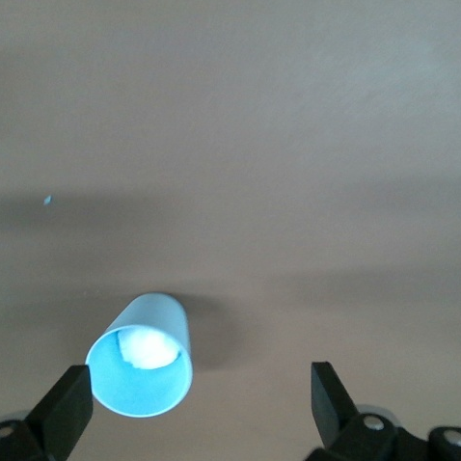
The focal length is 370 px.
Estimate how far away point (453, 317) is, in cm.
35.0
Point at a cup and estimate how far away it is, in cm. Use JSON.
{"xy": [140, 370], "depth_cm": 30.9}
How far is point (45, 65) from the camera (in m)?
0.290
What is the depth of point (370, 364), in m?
0.360
